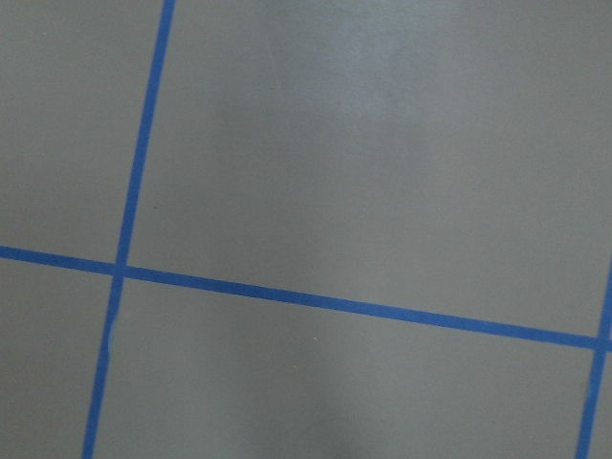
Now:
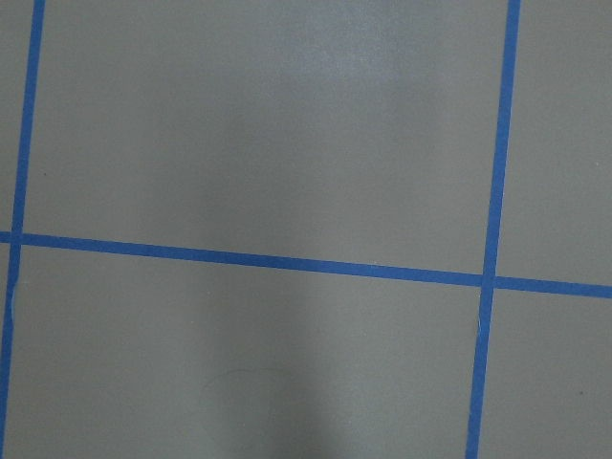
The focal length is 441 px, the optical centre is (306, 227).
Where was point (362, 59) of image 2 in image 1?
[488, 110]
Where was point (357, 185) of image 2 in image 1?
[474, 237]
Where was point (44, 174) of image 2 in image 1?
[151, 205]
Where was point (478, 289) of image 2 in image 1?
[591, 351]
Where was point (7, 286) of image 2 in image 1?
[105, 318]
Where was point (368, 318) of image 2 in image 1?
[477, 374]
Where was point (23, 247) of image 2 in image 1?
[125, 279]
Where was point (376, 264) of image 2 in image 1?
[489, 319]
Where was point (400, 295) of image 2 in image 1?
[511, 352]
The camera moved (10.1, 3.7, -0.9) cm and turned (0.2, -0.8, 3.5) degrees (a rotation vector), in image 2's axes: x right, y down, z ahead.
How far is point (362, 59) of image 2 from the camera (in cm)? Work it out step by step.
Same point in image 1: (488, 110)
Lens distortion: small
Without the rotation = (488, 110) rotated by (-0.2, 0.8, -3.5) degrees = (488, 100)
Disparity in x = 488 - 362 = 126 px
Pixels from centre = 488 - 306 = 182 px
Depth = (focal length × move right - pixels from centre × move ahead) / disparity = (441 × 10.1 - 182 × (-0.9)) / 126 = (4454.1 - (-163.8)) / 126 = 4617.9 / 126 = 36.6 cm
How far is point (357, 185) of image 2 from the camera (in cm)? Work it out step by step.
Same point in image 1: (474, 237)
Lens distortion: small
Without the rotation = (474, 237) rotated by (-0.2, 0.8, -3.5) degrees = (481, 228)
Disparity in x = 481 - 357 = 124 px
Pixels from centre = 481 - 306 = 175 px
Depth = (focal length × move right - pixels from centre × move ahead) / disparity = (441 × 10.1 - 175 × (-0.9)) / 124 = (4454.1 - (-157.5)) / 124 = 4611.6 / 124 = 37.2 cm
